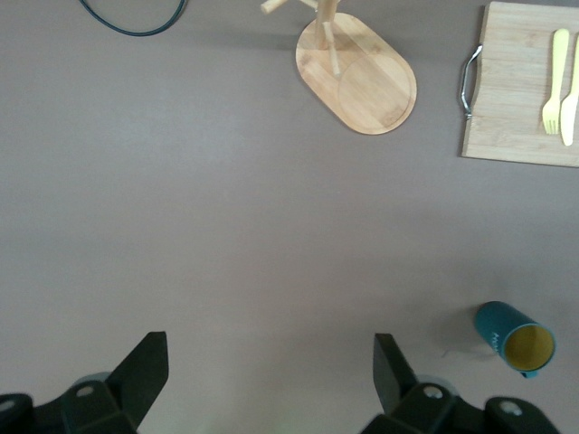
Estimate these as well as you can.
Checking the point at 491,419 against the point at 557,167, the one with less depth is the point at 491,419.
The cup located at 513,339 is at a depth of 59.3cm.
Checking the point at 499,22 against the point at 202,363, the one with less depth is the point at 499,22.
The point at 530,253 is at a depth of 61.4cm.
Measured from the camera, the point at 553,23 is 54.3cm away.
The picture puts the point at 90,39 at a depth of 58.3cm.
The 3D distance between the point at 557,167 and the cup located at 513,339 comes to 30.2cm.
